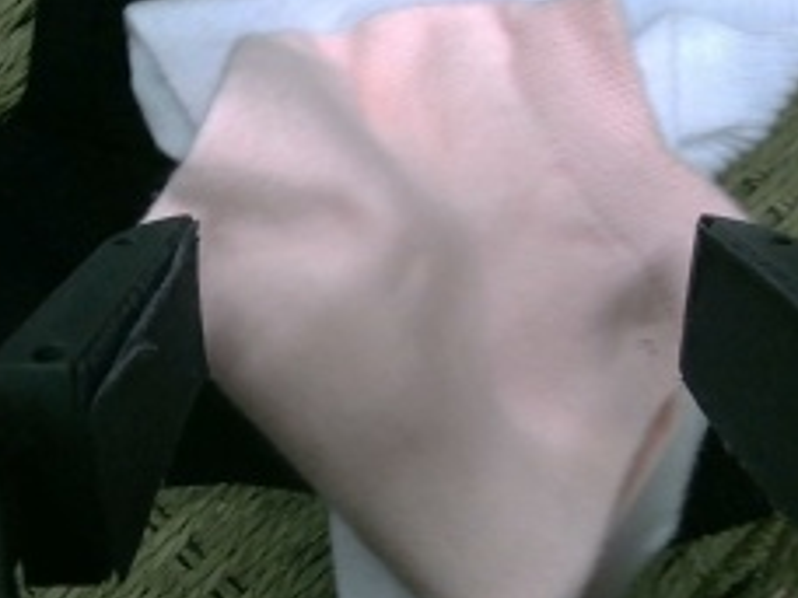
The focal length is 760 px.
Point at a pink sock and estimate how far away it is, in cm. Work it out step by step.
Location: (435, 190)
Edges: (256, 422), (693, 172)
Apparent size = √((693 - 256)² + (422 - 172)²) = 503 px
Physical size ≈ 7.5 cm
Depth = focal length · physical size / apparent size = 760 · 7.5 / 503 = 11.3 cm
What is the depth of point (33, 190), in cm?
14.5
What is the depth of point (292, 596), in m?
0.160
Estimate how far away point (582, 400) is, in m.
0.110
